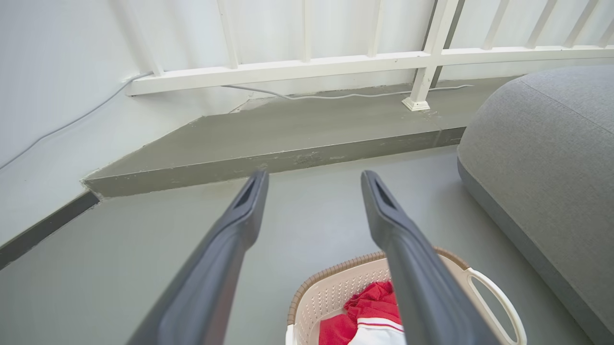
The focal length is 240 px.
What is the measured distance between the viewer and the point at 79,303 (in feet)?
1.405

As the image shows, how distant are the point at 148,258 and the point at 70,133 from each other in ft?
1.093

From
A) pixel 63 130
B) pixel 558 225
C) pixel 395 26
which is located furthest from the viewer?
pixel 395 26

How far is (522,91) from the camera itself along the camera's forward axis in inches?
16.56

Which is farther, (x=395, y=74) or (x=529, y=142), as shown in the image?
(x=395, y=74)

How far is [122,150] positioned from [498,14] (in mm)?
1140

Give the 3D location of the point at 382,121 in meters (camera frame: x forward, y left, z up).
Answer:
(0.750, -0.244, 0.137)

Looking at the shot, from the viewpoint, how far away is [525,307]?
1.359 ft

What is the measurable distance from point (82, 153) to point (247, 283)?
1.644 ft

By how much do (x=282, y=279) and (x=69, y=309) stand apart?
415 mm

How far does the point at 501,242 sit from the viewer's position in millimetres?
511

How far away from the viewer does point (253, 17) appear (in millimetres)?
726

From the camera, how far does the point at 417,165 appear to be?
70.1 cm

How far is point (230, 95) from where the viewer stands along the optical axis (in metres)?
0.826

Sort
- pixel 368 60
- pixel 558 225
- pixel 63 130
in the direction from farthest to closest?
1. pixel 368 60
2. pixel 63 130
3. pixel 558 225

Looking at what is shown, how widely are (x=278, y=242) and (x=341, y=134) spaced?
0.360 metres

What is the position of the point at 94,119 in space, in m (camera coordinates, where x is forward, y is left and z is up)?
(0.532, 0.499, 0.106)

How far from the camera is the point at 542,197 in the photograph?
38.0cm

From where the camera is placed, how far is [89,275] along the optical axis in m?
0.468

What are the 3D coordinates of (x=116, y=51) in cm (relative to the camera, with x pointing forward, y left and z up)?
(51.7, 43.4, 25.6)

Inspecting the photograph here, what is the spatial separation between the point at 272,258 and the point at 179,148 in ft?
1.347

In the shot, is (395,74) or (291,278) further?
(395,74)
